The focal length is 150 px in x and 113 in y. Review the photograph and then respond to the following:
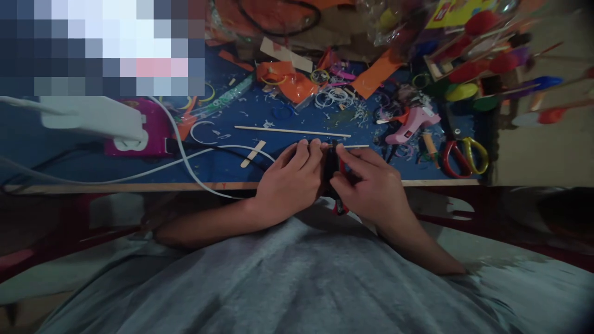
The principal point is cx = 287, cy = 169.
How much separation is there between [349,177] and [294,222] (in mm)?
137

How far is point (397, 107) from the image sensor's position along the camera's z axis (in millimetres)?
271

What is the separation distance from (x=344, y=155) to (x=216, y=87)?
0.787 feet

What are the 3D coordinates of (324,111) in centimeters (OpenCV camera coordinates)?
(6.3, -13.2, 25.3)

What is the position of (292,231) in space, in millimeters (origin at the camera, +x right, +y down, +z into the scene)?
(7, 129, 231)

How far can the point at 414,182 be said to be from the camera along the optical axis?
0.929 ft

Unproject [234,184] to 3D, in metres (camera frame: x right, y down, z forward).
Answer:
(-0.086, 0.033, 0.237)

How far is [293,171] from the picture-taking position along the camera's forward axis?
202 millimetres

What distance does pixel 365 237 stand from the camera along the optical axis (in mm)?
231

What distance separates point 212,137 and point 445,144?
0.430m

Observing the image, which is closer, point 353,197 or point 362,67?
point 353,197

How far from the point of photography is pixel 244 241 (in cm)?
20.5

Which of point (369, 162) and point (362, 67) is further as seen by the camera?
point (362, 67)

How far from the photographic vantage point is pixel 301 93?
236 millimetres

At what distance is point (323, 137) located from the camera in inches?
9.86

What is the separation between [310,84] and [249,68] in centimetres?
10.3

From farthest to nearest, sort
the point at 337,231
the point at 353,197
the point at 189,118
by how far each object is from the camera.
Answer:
1. the point at 337,231
2. the point at 189,118
3. the point at 353,197

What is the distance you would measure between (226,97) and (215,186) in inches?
7.23

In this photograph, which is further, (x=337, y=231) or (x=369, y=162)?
(x=337, y=231)

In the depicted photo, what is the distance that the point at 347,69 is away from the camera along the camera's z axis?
257 mm

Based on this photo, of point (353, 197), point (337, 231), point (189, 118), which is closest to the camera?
point (353, 197)

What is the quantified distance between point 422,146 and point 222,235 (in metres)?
0.406

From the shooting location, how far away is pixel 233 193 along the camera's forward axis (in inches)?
9.65
